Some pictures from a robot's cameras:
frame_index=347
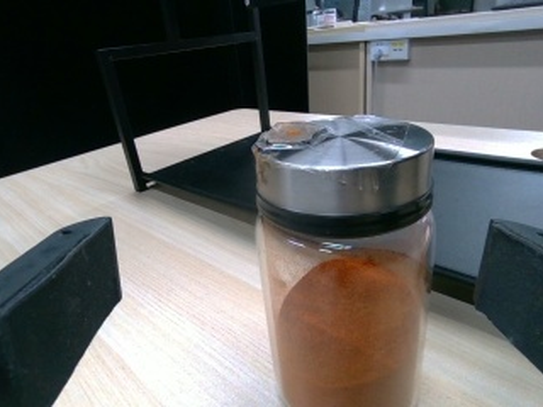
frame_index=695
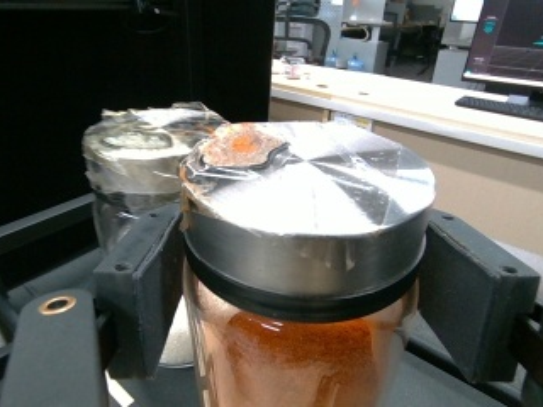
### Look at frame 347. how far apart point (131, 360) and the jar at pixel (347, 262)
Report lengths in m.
0.159

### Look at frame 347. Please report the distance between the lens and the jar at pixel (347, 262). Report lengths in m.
0.120

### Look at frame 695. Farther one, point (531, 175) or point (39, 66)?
point (531, 175)

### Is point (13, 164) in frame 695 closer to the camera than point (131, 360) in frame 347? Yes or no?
No.

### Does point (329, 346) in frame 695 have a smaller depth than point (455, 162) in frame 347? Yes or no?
Yes.

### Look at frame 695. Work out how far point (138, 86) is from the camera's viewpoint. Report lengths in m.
1.330

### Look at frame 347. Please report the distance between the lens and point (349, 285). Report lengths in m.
0.122

